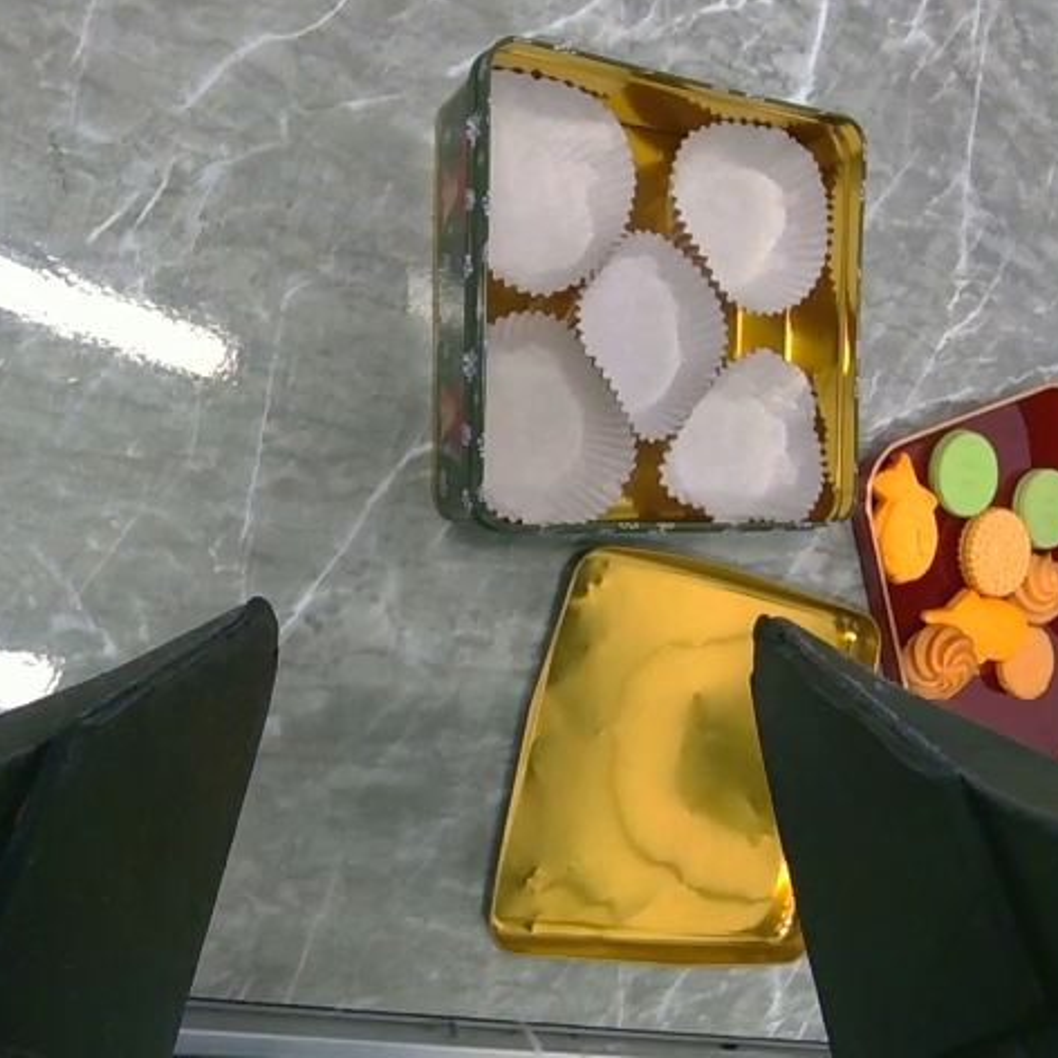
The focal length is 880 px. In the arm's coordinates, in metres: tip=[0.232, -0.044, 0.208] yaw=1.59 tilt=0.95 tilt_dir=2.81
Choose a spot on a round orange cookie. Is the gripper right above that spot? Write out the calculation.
Round orange cookie: at (994, 552)
Spot straight below the gripper: (301, 564)
Offset right in the image ≈ 0.354 m
Offset up in the image ≈ 0.004 m
Image right, in the arm's axes = (cos(yaw), sin(yaw)) = (cos(1.59), sin(1.59)) = (-0.019, 1.000)
Image up, in the arm's axes = (-sin(yaw), cos(yaw)) = (-1.000, -0.019)
Move = offset right × image right + offset up × image up = 0.354 × (-0.019, 1.000) + 0.004 × (-1.000, -0.019) = (-0.011, 0.354) m
New position = tip + move = (0.232, -0.044) + (-0.011, 0.354) = (0.221, 0.310) m
Distance to move = √((-0.011)² + 0.354²) = 0.354 m
Lined up (within 0.02 m)? 0.354 ≥ 0.02, so no
